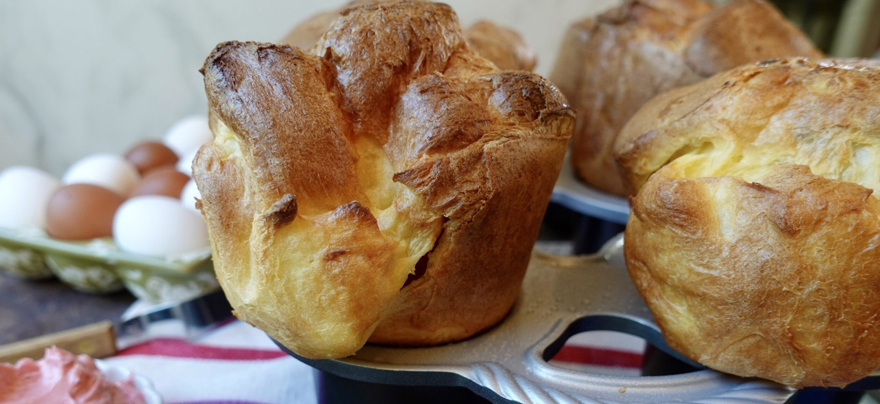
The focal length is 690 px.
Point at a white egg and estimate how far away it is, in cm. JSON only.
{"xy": [159, 226], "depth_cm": 39.0}
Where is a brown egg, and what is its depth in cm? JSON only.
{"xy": [81, 212], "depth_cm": 41.1}
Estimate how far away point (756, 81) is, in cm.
28.2
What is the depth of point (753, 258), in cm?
24.6
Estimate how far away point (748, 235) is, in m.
0.247
